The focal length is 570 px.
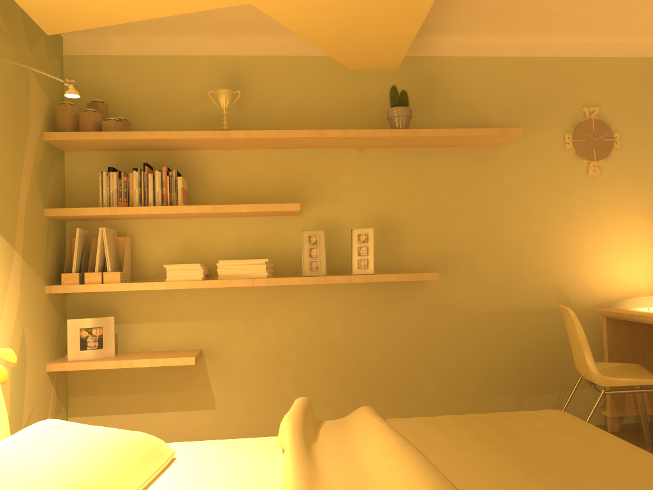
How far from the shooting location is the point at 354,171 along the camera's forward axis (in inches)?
134

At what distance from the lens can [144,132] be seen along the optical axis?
3.00 metres

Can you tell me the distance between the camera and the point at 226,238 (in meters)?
3.31

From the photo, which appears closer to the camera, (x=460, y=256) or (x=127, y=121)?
(x=127, y=121)

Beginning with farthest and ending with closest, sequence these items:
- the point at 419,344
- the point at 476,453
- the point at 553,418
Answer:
the point at 419,344
the point at 553,418
the point at 476,453

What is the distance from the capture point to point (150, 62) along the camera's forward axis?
332 cm

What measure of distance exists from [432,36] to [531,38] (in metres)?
0.64

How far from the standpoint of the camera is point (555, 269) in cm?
350

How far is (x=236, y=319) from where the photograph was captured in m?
3.30

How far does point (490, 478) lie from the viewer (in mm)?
1564

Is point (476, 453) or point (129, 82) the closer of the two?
point (476, 453)

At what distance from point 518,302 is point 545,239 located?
0.43m

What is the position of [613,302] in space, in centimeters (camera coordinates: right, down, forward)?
(179, 36, 352)

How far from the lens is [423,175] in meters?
3.44

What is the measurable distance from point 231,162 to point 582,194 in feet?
7.15

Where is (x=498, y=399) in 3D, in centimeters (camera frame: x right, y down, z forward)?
(105, 93, 343)

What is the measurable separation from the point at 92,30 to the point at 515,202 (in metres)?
2.68

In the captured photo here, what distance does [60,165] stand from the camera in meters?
3.18

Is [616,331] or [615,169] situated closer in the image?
[616,331]

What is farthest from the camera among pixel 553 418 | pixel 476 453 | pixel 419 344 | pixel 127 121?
pixel 419 344

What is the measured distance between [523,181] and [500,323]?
0.89 metres

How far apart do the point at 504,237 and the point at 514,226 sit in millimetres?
94

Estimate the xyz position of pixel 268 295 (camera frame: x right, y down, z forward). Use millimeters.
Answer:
(-339, 298, 3323)
